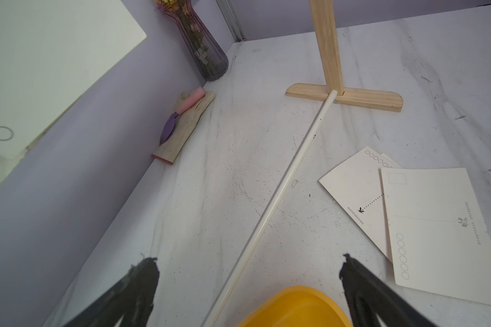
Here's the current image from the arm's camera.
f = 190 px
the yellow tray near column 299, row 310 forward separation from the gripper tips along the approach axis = 7.2 centimetres
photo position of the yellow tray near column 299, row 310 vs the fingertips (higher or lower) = lower
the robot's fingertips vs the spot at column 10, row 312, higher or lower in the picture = higher
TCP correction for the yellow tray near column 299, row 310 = 6.2 centimetres to the right and 18.0 centimetres down
